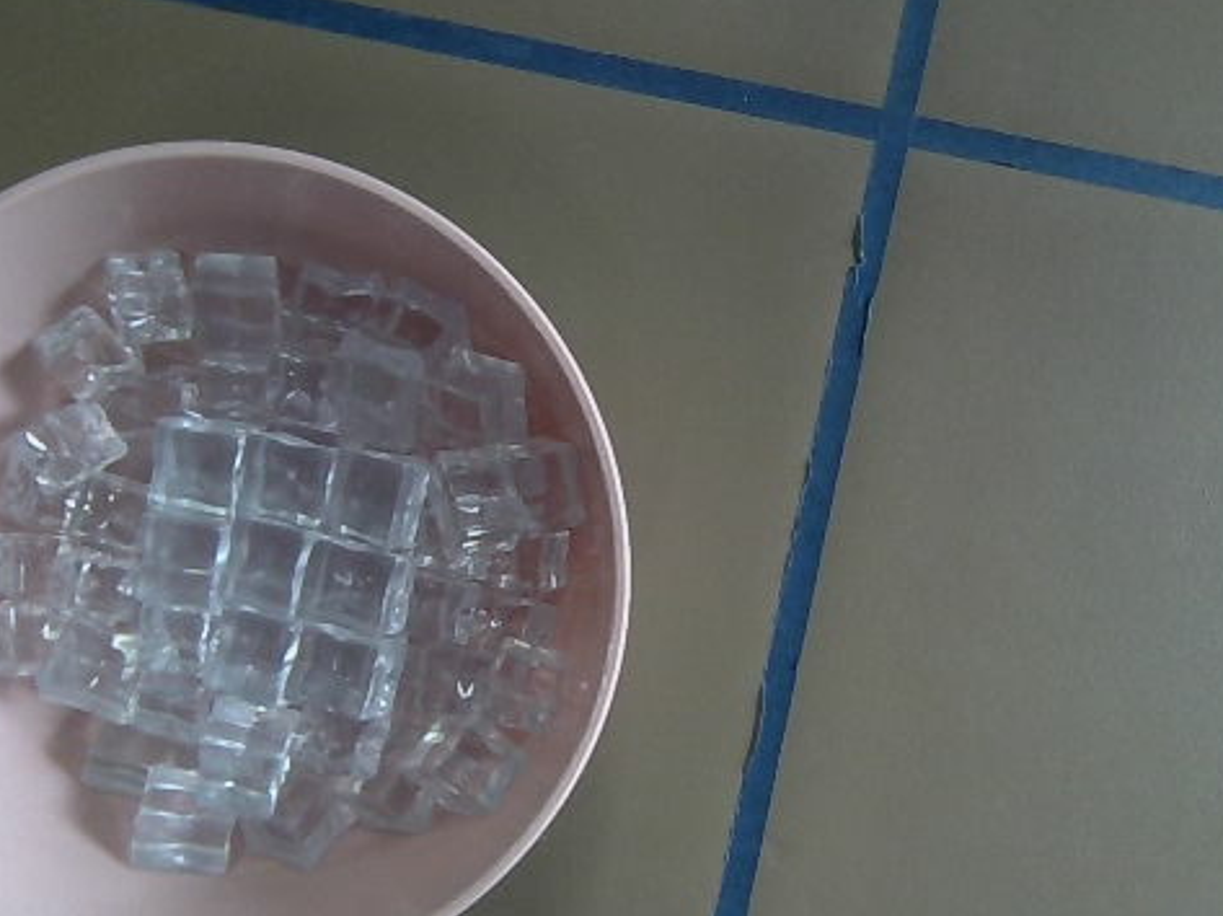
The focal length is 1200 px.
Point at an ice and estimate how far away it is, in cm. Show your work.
Location: (81, 350)
Edges: (55, 322), (109, 381)
Apparent size = √((109 - 55)² + (381 - 322)²) = 80 px
True size ≈ 2.1 cm
Distance = focal length × true size / apparent size = 1200 × 2.1 / 80 = 31.5 cm
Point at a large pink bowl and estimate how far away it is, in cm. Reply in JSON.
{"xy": [1, 829], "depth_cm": 31.3}
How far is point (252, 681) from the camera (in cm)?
32.6
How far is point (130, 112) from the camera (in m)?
0.375
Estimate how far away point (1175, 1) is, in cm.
37.0
